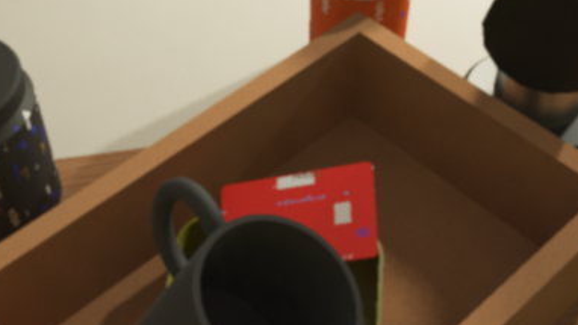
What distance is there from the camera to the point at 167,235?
42.1 centimetres

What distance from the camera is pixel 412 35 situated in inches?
26.36

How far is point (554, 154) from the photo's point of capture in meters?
0.49

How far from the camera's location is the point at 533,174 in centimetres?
50.9

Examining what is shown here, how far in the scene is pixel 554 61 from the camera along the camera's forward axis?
50.3cm

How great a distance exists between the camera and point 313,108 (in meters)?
0.57

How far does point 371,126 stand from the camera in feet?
1.97

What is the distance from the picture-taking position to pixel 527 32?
1.634ft

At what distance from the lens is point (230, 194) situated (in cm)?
50.5
